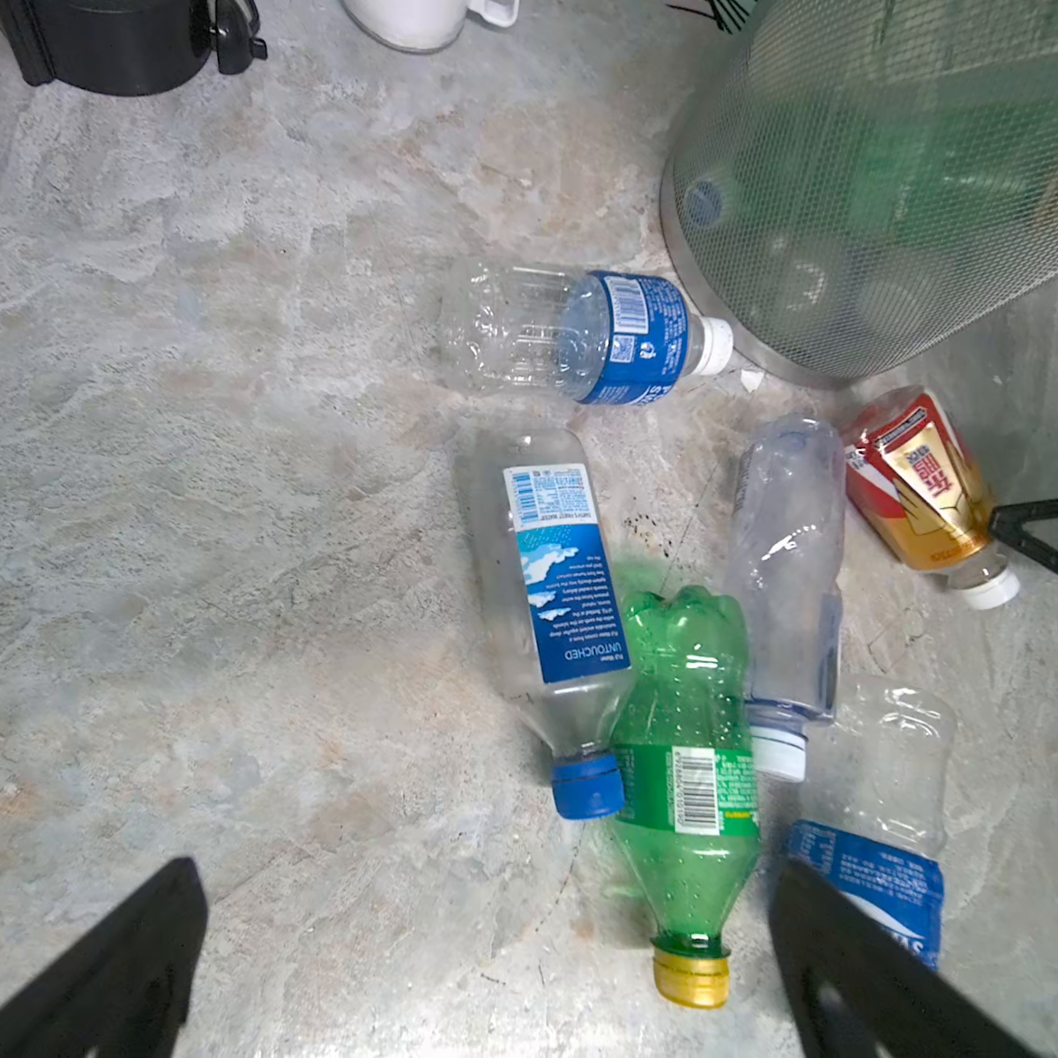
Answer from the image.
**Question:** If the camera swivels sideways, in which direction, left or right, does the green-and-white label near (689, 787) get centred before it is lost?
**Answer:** right

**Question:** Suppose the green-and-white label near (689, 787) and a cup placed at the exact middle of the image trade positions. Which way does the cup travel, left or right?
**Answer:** right

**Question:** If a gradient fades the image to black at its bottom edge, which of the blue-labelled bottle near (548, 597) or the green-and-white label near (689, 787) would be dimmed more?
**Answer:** the green-and-white label

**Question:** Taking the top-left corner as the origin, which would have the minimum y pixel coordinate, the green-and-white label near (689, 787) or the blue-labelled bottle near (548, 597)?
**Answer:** the blue-labelled bottle

